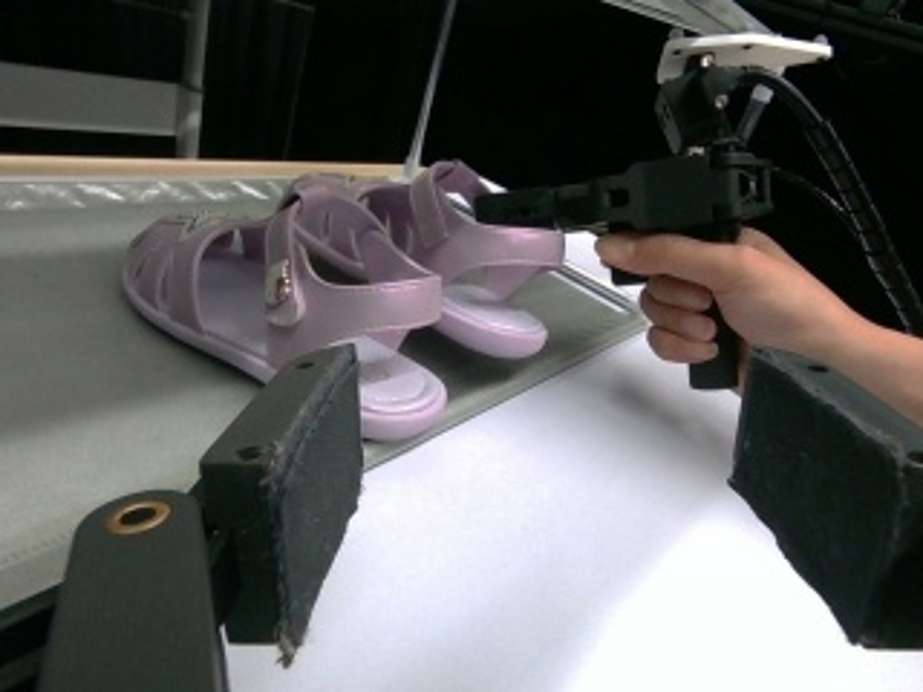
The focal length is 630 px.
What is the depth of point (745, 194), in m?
0.277
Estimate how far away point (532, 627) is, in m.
0.197
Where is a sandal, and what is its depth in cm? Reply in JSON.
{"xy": [229, 284], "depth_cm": 28.5}
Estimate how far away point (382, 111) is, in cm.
177.6
